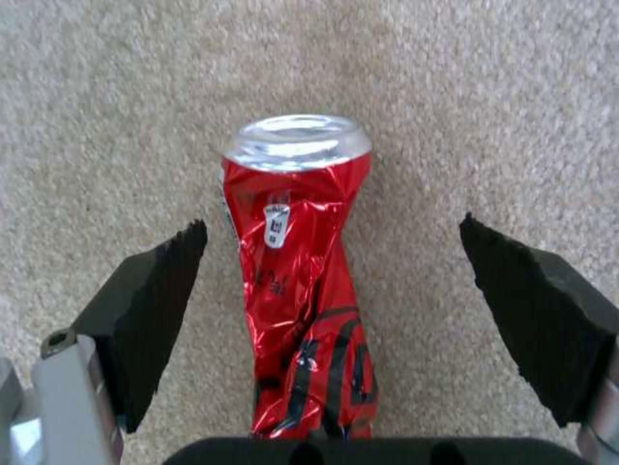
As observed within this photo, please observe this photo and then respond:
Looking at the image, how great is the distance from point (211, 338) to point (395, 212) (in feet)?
0.34

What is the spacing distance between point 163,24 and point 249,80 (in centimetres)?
5.7

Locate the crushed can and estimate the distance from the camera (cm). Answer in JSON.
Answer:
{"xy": [300, 277], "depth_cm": 11.2}

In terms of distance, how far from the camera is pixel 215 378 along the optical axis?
0.16 metres

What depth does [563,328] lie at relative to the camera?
0.254ft

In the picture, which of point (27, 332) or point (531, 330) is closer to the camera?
point (531, 330)

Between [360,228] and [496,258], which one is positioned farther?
[360,228]

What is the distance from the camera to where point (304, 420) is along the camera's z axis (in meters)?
0.10

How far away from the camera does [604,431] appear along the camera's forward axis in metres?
0.07

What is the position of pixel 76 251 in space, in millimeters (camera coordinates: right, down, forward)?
(-132, 8, 177)

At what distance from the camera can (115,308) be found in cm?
7.6

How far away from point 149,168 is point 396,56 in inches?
5.23

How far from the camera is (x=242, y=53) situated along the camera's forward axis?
159 millimetres

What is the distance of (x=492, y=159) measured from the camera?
13.4 cm

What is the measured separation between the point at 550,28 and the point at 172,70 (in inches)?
7.00

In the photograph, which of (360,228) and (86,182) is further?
(86,182)

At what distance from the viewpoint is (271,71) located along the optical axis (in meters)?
0.15

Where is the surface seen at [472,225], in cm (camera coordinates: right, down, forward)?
(6.1, -0.2, 11.7)
